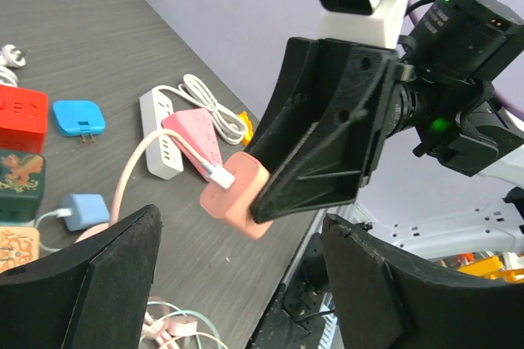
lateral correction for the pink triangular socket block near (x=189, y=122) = Left.
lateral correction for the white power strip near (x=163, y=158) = Left.
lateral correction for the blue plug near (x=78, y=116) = Left.
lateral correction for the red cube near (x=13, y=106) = Left.
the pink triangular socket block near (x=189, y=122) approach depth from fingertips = 34.2 cm.
